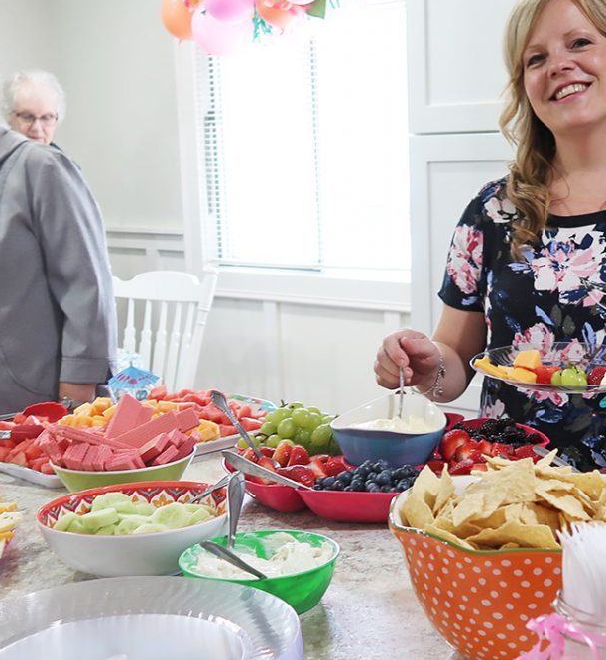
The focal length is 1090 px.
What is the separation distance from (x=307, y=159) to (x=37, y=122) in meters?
1.21

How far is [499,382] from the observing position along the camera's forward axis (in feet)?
6.26

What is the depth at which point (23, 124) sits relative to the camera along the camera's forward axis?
425 cm

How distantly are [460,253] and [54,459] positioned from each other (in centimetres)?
85

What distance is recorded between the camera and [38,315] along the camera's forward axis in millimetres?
2372

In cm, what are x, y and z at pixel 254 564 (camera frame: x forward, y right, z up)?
(115, -5, -25)

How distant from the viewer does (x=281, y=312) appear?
197 inches

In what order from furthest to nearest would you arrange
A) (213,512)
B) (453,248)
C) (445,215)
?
(445,215) → (453,248) → (213,512)

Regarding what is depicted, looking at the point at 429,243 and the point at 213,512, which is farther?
the point at 429,243

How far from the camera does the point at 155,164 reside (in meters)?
5.37

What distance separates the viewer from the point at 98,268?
7.82 ft

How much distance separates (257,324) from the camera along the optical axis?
16.7ft

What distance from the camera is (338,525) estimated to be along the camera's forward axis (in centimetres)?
146

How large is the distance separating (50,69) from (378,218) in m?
2.19

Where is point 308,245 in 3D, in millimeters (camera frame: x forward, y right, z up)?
(4909, 27, 383)

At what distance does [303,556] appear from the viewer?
1169 millimetres

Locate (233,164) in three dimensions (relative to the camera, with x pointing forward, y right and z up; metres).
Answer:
(5.12, -0.33, 0.78)

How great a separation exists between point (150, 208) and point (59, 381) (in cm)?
315

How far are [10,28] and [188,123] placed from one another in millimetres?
1172

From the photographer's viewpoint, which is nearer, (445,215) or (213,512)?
(213,512)

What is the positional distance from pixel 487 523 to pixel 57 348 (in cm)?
161

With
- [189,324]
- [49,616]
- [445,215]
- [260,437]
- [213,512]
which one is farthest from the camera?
[189,324]

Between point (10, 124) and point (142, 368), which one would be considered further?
point (10, 124)
